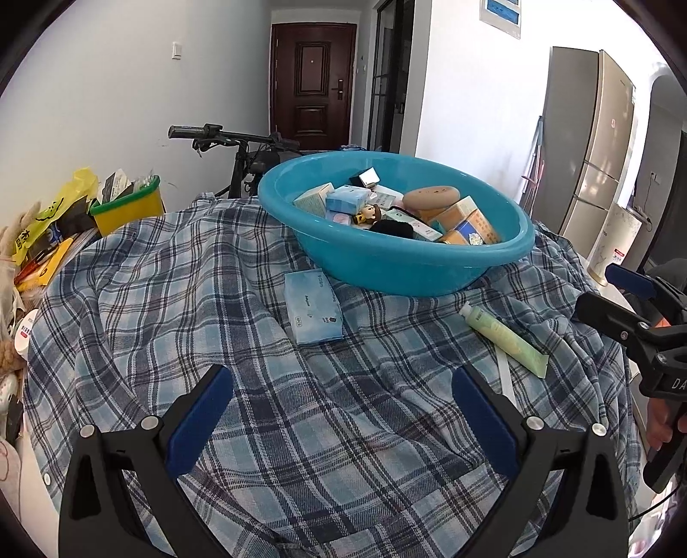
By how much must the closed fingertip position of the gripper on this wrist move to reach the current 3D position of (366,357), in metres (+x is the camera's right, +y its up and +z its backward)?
(0.020, -0.024, -0.093)

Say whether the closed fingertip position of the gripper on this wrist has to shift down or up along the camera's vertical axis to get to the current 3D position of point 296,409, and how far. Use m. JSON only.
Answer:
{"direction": "down", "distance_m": 0.049}

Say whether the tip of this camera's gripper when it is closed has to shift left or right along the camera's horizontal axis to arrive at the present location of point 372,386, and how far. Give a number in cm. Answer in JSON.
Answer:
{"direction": "right", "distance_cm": 2.4}

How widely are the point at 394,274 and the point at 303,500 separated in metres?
0.194

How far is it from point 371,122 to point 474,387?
3243 mm

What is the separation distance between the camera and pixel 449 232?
0.274 meters

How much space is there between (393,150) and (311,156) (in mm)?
2236

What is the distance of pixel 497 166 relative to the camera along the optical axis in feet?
4.766

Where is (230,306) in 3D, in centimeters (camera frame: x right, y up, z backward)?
(-10.9, -1.6, -23.7)

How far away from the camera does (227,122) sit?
1592mm

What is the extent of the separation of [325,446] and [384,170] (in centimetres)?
43.4

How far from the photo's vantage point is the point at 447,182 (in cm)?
40.5

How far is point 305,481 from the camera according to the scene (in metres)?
0.140

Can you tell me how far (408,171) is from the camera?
0.431 meters

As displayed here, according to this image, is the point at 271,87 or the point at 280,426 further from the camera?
the point at 271,87

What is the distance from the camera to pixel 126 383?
0.536 feet

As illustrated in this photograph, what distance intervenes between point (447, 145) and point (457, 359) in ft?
5.186

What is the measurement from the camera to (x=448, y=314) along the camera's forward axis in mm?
270

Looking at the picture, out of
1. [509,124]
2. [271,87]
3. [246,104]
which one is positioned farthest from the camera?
[271,87]

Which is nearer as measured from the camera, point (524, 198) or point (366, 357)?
point (366, 357)

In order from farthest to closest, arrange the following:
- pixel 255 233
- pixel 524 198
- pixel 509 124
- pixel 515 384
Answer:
pixel 524 198
pixel 509 124
pixel 255 233
pixel 515 384

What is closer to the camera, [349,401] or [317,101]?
[349,401]

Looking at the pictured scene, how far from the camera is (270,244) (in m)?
0.341

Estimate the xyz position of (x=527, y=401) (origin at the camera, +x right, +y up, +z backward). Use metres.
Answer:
(0.171, -0.104, -0.186)

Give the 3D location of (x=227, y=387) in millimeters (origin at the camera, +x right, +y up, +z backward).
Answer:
(-49, -42, -100)

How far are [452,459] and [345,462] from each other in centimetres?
7.7

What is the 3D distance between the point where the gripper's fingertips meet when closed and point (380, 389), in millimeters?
85
